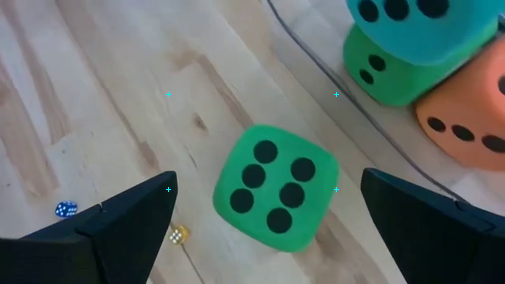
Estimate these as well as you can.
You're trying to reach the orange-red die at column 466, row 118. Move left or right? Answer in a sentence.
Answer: To reach the orange-red die at column 466, row 118, the hand has to go right.
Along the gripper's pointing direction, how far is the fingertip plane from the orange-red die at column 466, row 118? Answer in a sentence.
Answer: Projected onto the approach axis, the distance from the fingertips to the orange-red die at column 466, row 118 comes to 0.088 m.
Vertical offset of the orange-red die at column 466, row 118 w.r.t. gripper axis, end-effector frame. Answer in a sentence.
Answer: The vertical component of the orange-red die at column 466, row 118's offset from the gripper axis, in the wrist image, is 0.005 m up.
